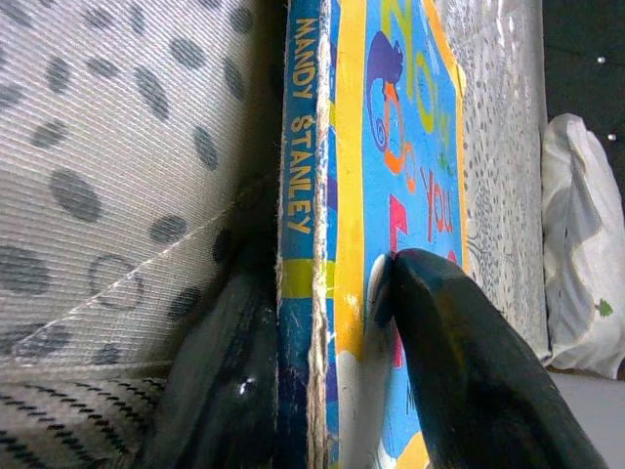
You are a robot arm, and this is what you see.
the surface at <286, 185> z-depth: 0.075 metres.
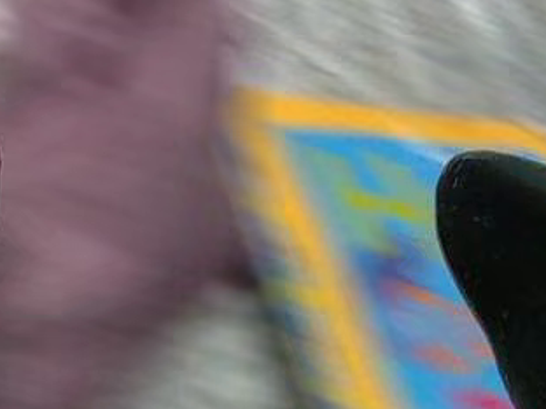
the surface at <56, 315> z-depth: 0.107 metres.
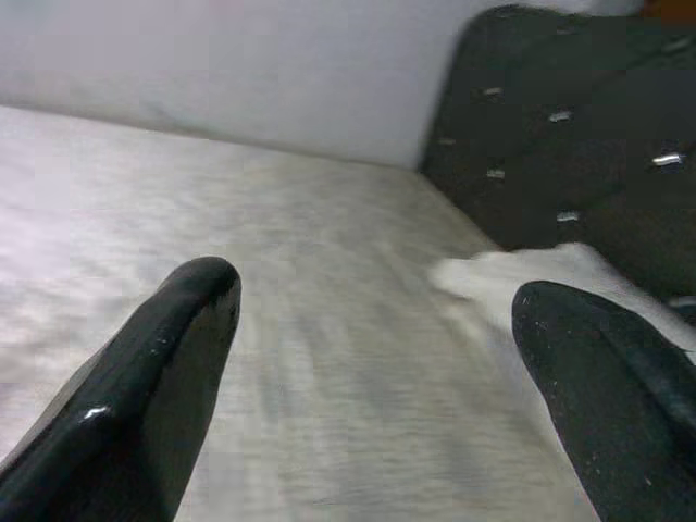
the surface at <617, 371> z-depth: 0.069 metres.
